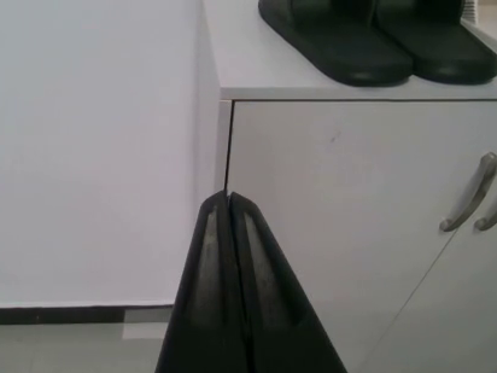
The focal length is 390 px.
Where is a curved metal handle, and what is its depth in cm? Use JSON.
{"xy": [451, 223], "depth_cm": 35.4}
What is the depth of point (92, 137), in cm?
57.2
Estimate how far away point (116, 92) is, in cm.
52.9
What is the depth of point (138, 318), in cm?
89.7
